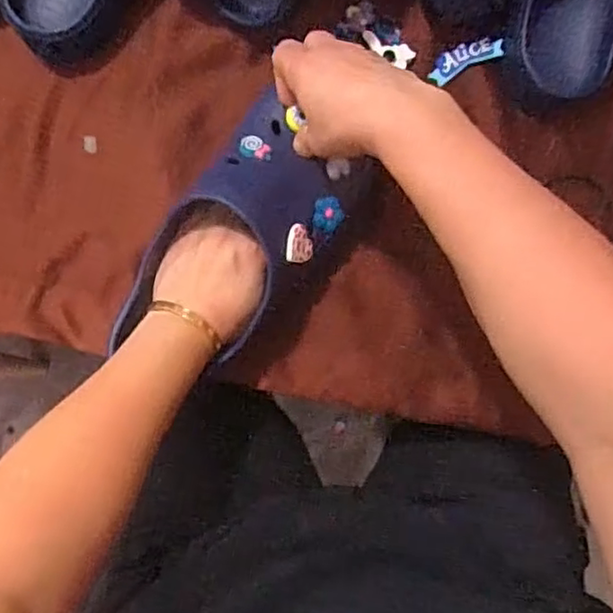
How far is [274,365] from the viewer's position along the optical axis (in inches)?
20.71

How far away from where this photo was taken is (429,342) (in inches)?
20.18

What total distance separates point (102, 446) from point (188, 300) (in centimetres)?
13.9

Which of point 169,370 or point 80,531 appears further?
point 169,370

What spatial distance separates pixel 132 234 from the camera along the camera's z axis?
51.8cm

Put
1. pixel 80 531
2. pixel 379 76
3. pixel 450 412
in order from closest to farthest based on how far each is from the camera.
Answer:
pixel 80 531, pixel 379 76, pixel 450 412

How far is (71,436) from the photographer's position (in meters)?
0.348

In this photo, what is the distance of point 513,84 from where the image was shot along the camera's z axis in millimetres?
547

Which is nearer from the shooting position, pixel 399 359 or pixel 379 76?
pixel 379 76

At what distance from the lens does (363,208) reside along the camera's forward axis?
507 millimetres

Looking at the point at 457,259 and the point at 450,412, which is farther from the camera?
the point at 450,412

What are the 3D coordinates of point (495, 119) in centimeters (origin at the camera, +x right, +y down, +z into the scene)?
(15.7, -15.4, 54.2)

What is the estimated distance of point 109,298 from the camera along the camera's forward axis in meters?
0.517

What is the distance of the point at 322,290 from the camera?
0.522m

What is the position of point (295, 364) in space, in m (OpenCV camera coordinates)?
(-0.009, 0.047, 0.527)

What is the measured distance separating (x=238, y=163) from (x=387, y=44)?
187mm

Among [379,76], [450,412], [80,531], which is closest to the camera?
[80,531]

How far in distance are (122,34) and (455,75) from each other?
0.905ft

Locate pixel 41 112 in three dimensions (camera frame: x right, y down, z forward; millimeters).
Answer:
(-212, -155, 525)

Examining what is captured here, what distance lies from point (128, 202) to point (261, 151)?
0.413ft

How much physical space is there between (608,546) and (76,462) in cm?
25.3

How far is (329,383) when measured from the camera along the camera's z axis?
527 mm
